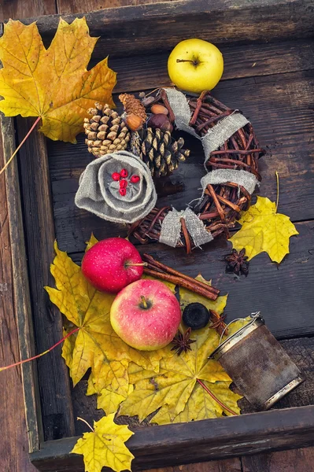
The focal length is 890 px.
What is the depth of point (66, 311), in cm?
94.6
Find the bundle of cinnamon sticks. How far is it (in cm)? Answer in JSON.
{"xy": [178, 278], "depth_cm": 98.6}
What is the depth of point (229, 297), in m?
0.997
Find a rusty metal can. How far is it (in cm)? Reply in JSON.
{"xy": [258, 364], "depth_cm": 93.7}
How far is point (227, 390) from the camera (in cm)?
96.0
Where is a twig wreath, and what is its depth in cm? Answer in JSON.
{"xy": [164, 159], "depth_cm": 96.4}
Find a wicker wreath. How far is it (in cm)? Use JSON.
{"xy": [213, 196], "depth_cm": 97.0}
